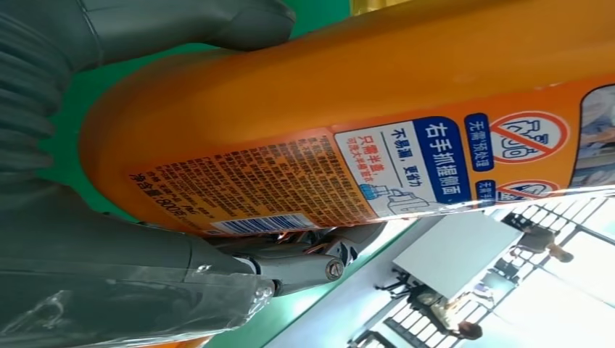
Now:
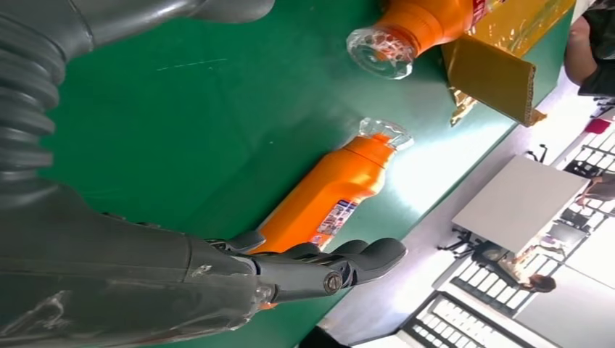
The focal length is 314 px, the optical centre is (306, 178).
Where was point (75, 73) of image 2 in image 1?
out of view
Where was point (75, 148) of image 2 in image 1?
out of view
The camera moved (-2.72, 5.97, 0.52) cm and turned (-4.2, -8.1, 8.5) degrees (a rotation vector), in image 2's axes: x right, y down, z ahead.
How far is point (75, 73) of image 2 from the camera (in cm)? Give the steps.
Match in image 1: out of view, so can't triangulate
Depth by eye ≈ 20.2 cm
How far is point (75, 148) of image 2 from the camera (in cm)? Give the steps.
Match in image 1: out of view, so can't triangulate
Depth by eye ≈ 22.1 cm
